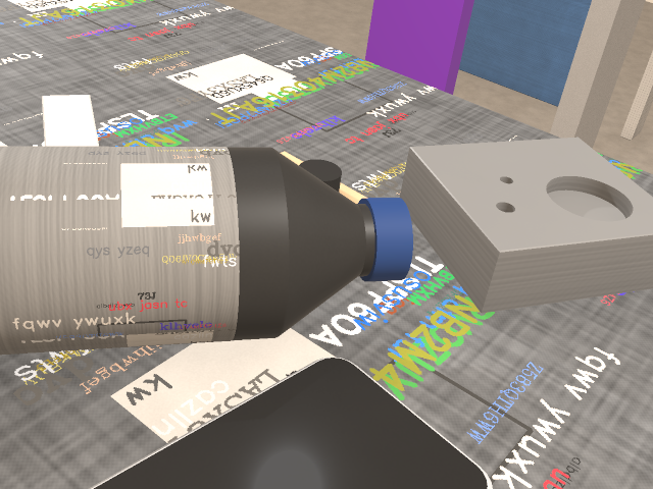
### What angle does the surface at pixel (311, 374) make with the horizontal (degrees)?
Approximately 0°.

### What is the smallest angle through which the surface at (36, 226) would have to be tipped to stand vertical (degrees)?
Approximately 46°.

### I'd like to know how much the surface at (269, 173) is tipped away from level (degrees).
Approximately 14°.

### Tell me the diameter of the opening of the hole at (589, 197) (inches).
Approximately 1.4 inches.

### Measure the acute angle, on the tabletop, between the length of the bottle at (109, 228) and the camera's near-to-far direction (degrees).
Approximately 73°.

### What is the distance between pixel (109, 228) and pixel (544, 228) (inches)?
Approximately 6.6 inches.

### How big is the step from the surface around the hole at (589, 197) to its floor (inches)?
Approximately 0.3 inches.

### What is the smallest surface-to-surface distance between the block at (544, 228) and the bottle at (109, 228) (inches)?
Approximately 1.4 inches.

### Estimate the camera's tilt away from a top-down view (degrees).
Approximately 55°.

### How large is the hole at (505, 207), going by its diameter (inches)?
Approximately 0.3 inches.

